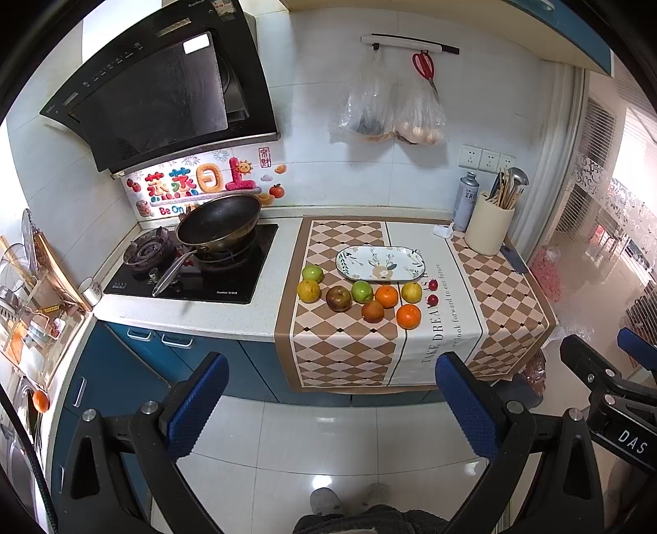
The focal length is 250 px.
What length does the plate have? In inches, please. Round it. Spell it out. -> Eleven inches
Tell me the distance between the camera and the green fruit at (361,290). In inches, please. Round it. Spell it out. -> Twenty-six inches
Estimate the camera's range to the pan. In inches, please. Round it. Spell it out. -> Thirty-four inches
